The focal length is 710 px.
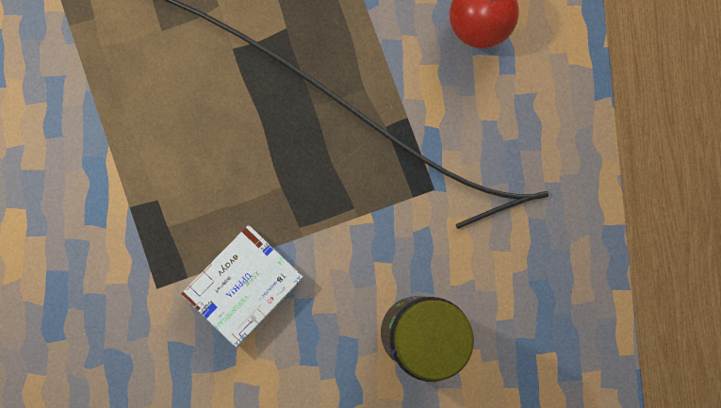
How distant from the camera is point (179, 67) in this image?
0.727m

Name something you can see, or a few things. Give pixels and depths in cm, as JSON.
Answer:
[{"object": "box", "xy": [242, 285], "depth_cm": 67.8}, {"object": "jar", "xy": [427, 337], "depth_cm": 58.5}]

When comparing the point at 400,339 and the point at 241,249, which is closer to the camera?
the point at 400,339

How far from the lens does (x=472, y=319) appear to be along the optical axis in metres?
0.712

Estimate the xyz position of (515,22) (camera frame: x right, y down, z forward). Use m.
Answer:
(0.152, -0.179, 0.703)

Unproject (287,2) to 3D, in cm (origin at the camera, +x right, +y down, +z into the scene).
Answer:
(-7.5, -20.9, 74.2)

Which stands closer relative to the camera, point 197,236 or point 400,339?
point 400,339

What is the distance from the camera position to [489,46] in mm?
715

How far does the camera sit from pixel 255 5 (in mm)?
740

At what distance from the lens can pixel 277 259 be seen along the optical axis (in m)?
0.683

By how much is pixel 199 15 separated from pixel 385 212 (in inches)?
10.89

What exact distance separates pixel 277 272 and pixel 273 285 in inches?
0.51

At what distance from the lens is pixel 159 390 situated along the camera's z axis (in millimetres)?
688

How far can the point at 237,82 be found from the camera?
729 millimetres

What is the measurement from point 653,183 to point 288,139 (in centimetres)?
115.6

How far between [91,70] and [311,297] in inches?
12.54

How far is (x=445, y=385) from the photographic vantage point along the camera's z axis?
0.702 metres

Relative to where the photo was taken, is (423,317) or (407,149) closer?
(423,317)
